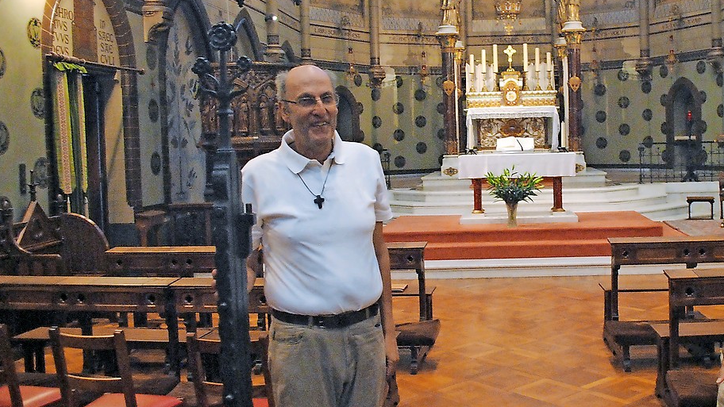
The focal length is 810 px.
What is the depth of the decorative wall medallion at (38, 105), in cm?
826.6
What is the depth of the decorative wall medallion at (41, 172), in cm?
835.2
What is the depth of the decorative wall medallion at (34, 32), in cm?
821.9
